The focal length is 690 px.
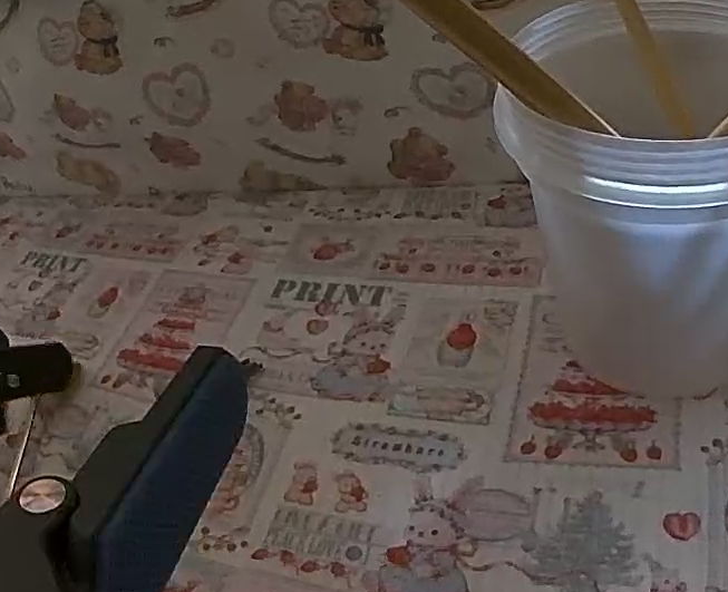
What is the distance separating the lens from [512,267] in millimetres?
267

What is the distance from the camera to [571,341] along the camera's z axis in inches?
8.78

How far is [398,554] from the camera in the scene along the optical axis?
0.635ft

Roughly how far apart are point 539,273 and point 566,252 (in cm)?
8.0

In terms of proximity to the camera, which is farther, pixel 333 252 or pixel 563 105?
pixel 333 252

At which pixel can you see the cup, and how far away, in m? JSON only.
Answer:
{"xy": [668, 215], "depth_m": 0.144}

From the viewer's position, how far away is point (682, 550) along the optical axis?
16.7 centimetres

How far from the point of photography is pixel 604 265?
0.561 feet

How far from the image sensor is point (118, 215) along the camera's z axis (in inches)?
14.50

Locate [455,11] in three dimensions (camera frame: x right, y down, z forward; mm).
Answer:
(16, -53, 120)

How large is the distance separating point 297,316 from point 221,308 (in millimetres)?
38

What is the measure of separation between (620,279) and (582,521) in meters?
0.07

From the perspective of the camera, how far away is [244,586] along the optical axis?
0.20 m

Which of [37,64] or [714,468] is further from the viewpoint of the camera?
[37,64]

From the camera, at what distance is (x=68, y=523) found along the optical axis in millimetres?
77

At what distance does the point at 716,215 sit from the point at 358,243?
0.18 meters

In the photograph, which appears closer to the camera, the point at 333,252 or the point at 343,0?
the point at 343,0

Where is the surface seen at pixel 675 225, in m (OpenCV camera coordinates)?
(0.072, -0.015, 0.147)
